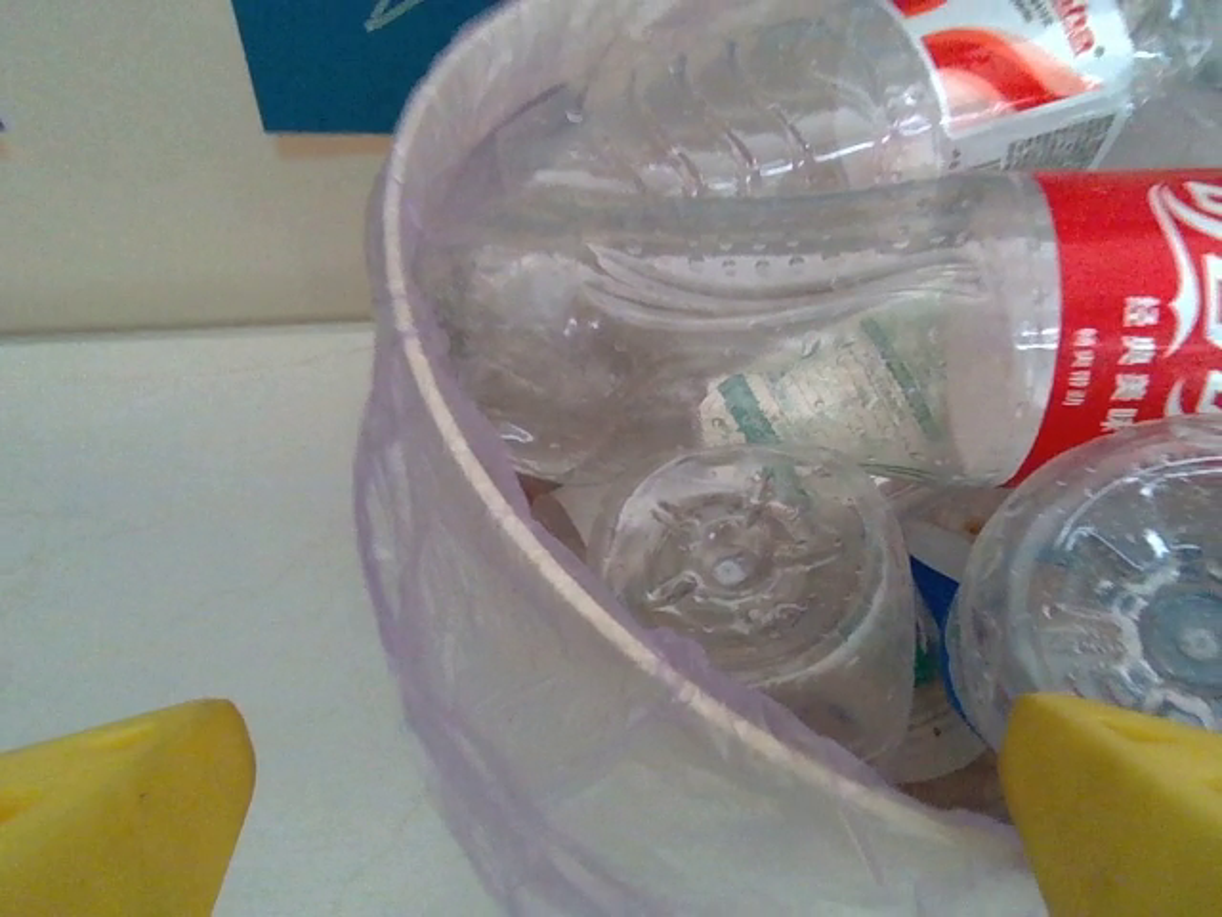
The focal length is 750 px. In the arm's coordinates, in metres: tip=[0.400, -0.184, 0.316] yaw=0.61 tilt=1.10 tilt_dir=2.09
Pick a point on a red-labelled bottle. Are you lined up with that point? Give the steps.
Red-labelled bottle: at (1127, 316)
Spot straight below the gripper: below the image
Error right in the image ~ 0.079 m
Error up in the image ~ 0.063 m
Image right, in the arm's axes = (cos(yaw), sin(yaw)) = (cos(0.61), sin(0.61)) = (0.820, 0.573)
Image up, in the arm's axes = (-sin(yaw), cos(yaw)) = (-0.573, 0.820)
Move = error right * image right + error up * image up = 0.079 * (0.820, 0.573) + 0.063 * (-0.573, 0.820) = (0.029, 0.097) m
New position = tip + move = (0.400, -0.184) + (0.029, 0.097) = (0.429, -0.087) m
Length of the move = sqrt(0.029**2 + 0.097**2) = 0.101 m
Lined up (within 0.02 m)? 0.101 >= 0.02, so no
